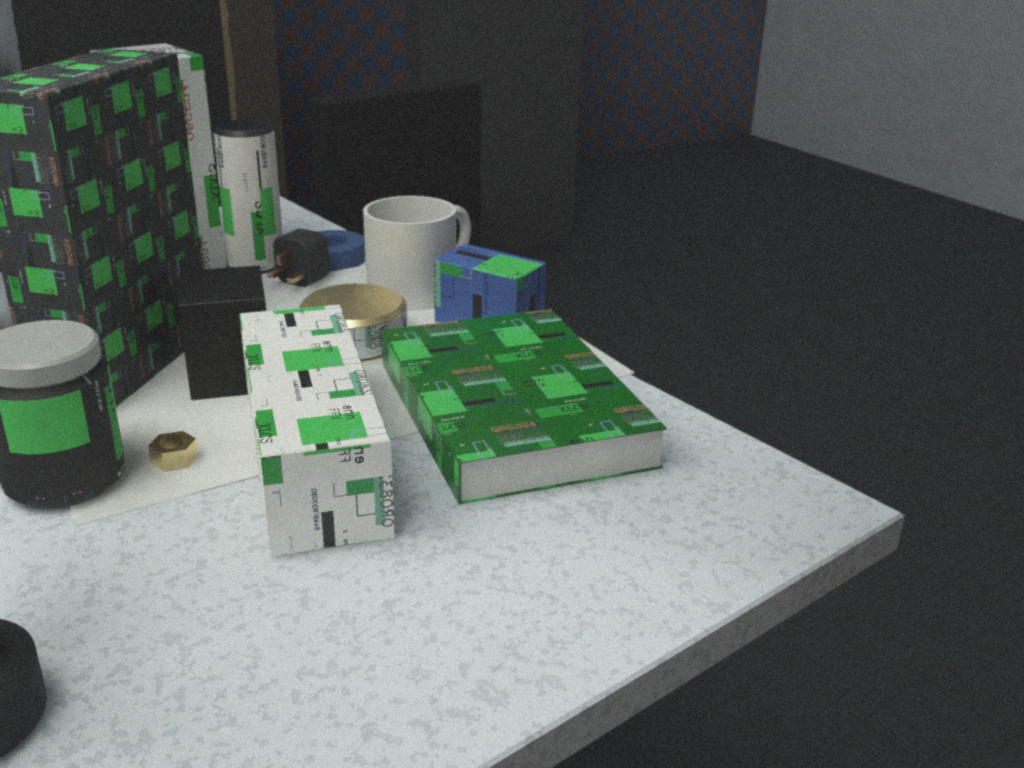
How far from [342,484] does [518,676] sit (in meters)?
0.15

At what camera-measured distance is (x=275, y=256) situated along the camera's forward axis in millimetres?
935

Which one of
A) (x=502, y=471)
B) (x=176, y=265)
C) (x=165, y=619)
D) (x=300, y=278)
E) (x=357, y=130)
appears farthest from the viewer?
(x=357, y=130)

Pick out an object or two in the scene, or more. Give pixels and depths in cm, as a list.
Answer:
- jar (56,415): 58.5 cm
- box (217,327): 71.9 cm

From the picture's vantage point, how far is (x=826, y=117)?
424.1 cm

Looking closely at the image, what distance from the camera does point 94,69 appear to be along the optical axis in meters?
0.69

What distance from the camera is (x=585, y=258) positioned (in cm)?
315.5

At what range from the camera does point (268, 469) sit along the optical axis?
55.2cm

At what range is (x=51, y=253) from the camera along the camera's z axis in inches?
26.13

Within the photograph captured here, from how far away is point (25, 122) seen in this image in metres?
0.63

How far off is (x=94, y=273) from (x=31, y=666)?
30.8 centimetres

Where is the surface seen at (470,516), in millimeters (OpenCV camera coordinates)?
(-25, 79, 619)

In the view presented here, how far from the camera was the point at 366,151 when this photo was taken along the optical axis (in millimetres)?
2027

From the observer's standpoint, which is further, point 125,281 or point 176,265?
point 176,265

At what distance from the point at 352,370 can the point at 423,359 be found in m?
0.10

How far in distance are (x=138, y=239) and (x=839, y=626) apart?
131.2 centimetres

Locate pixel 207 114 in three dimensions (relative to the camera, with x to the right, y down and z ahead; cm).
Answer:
(-26.6, -23.6, 90.3)

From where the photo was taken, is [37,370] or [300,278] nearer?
[37,370]
